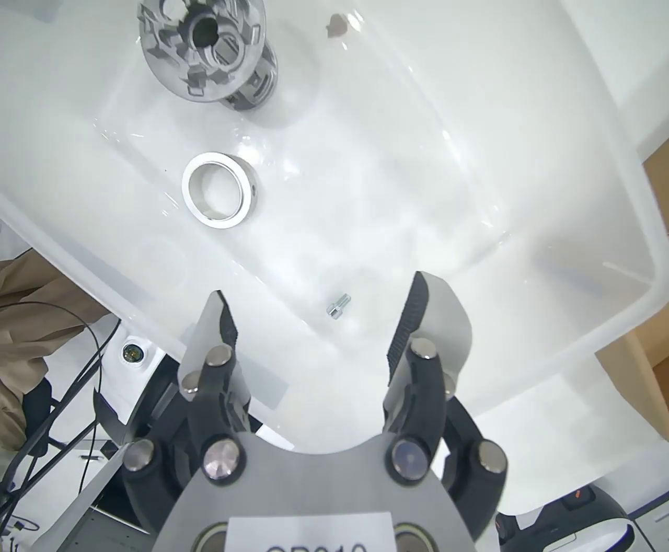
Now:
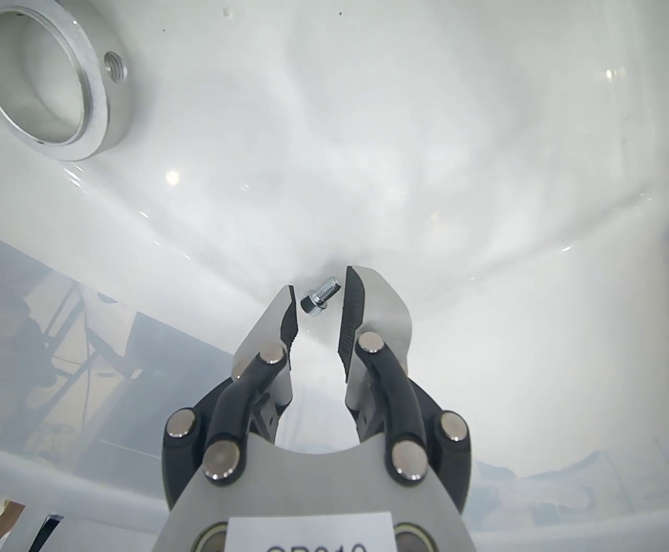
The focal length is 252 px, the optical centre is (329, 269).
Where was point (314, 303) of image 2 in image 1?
[331, 310]
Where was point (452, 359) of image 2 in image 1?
hidden
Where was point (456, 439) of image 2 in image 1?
on the gripper
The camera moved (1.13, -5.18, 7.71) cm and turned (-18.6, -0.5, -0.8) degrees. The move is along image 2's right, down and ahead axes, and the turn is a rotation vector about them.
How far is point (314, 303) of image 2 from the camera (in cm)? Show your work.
Same point in image 1: (331, 310)
Lens distortion: small
Corrected for the turn = (331, 310) rotated by (18.6, 0.5, 0.8) degrees = (333, 228)
Parallax in y = 228 - 303 = -75 px
Pixels from centre = 228 - 269 = -41 px
Depth = (focal length * move down - pixels from centre * move ahead) / parallax = (252 * (-5.18) - (-41) * 7.71) / (-75) = (-1305.36 - (-316.11)) / (-75) = -989.25 / (-75) = 13.2 cm
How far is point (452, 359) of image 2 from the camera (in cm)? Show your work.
Same point in image 1: hidden, so can't triangulate
Depth ~ 15.8 cm
